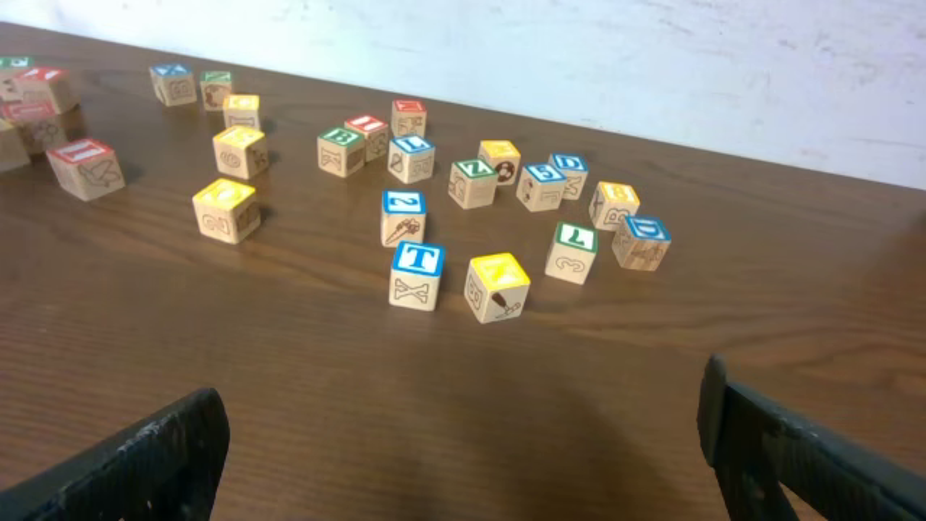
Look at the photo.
What's the camera's distance to the yellow cube at (497, 288) in cm? Roughly is fine.
28 cm
Is the robot's tool lined up with the yellow cube at (497, 288), allowing 4 cm of error?
no
the blue-lettered wooden cube at (415, 262) less than 38 cm from the end effector fingertips
yes
